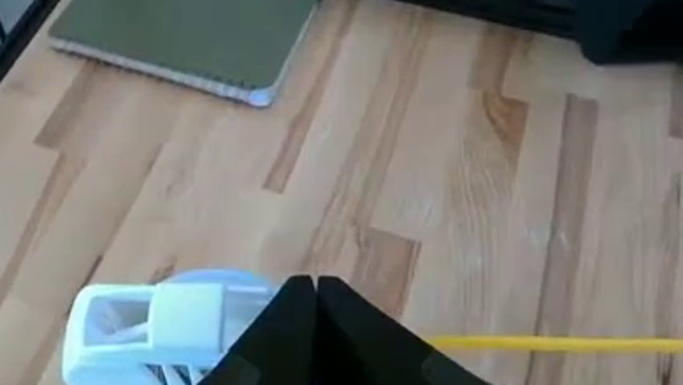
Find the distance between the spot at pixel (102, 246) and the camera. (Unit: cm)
The depth is 33 cm.

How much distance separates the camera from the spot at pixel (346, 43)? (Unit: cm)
About 41 cm.

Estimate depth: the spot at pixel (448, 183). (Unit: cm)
That's 37 cm.

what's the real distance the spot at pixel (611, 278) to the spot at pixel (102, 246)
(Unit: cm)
It's about 30 cm.

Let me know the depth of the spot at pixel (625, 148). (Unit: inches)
Estimated at 15 in.

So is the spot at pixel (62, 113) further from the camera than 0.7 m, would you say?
No

